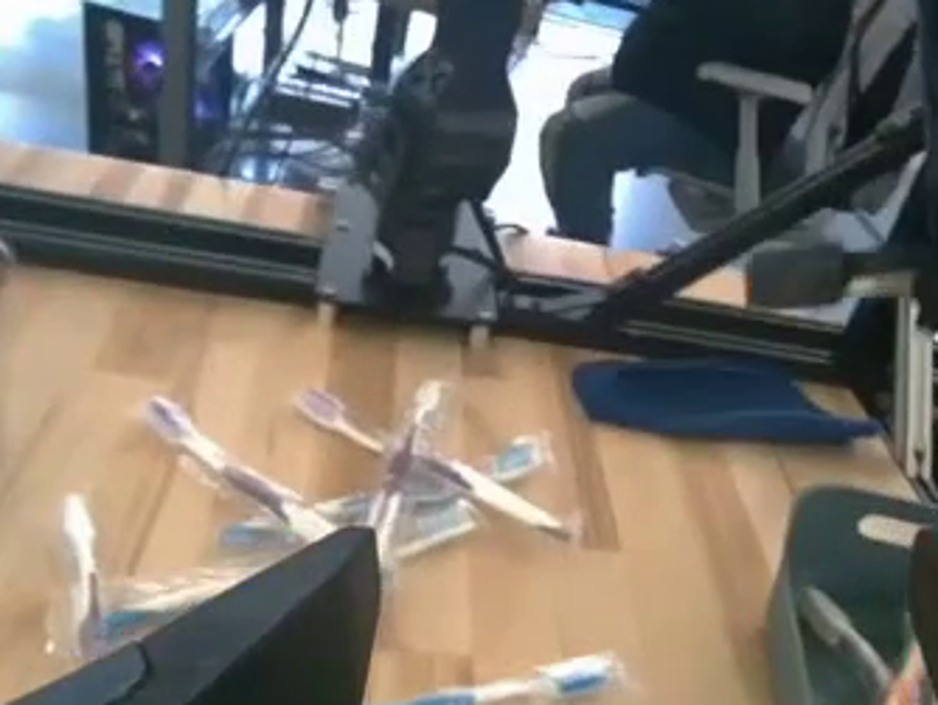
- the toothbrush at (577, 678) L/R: Left.
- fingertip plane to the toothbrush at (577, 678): 25.6 centimeters.
